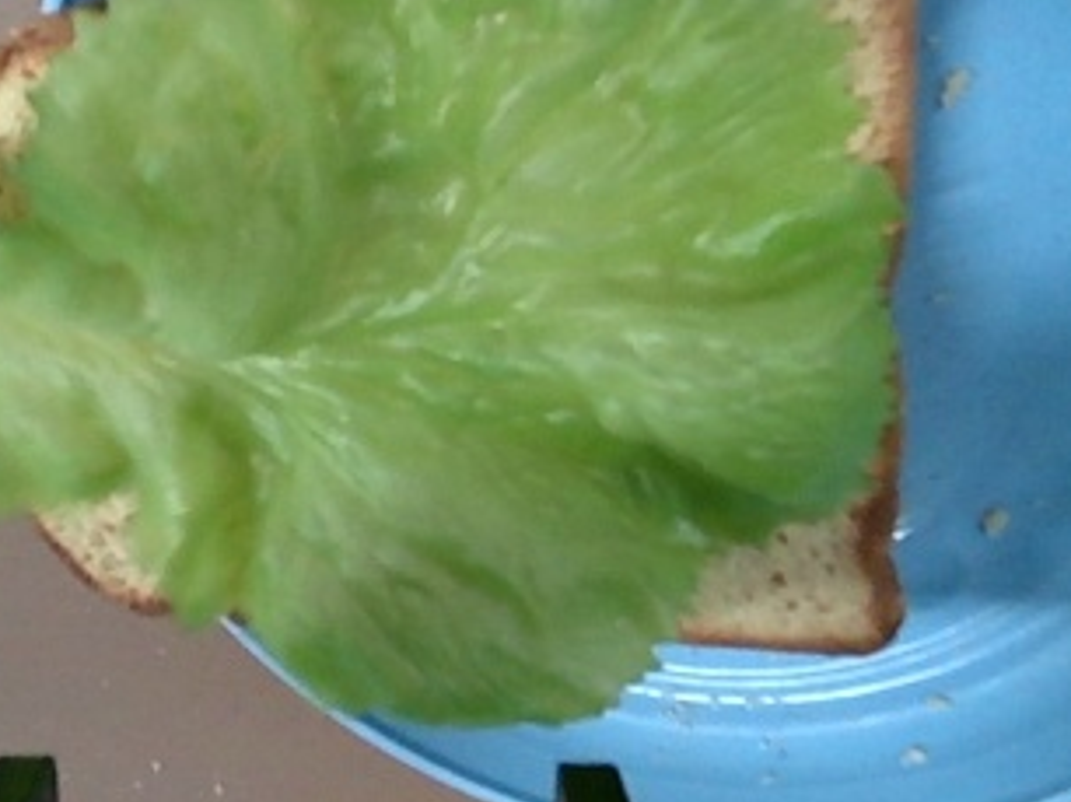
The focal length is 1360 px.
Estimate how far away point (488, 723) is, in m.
0.19
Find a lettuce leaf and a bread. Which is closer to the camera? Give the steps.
Lettuce leaf: at (446, 253), depth ≈ 18.0 cm
Bread: at (820, 586), depth ≈ 20.5 cm
Compare the depths: 18.0 < 20.5
Closer: lettuce leaf
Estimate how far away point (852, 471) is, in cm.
18.4
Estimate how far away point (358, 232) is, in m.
0.18
